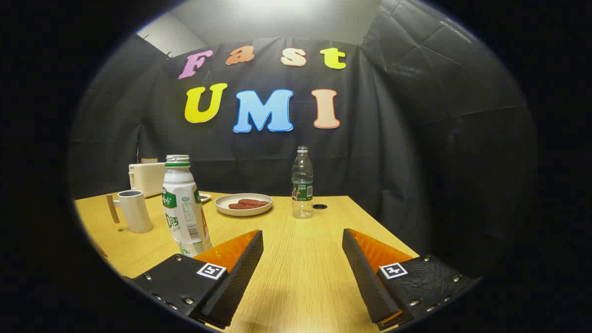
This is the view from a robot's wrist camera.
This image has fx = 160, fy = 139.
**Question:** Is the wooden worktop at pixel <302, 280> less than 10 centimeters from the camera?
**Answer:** No.

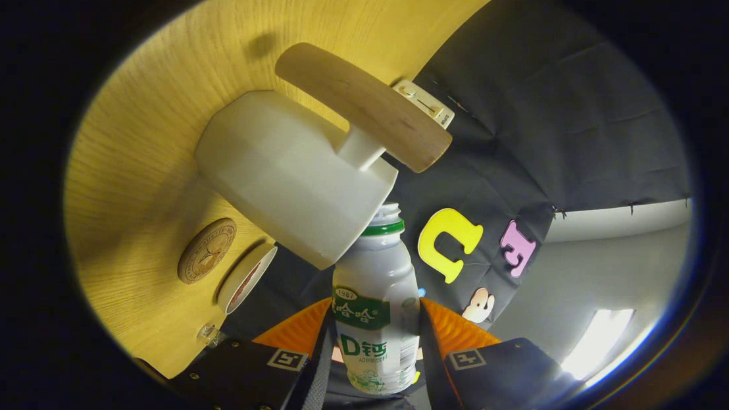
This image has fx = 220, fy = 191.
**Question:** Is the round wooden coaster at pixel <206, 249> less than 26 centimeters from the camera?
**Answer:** Yes.

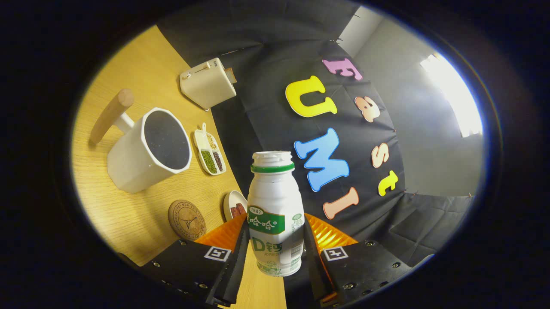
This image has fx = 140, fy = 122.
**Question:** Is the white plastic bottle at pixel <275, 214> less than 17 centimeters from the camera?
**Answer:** Yes.

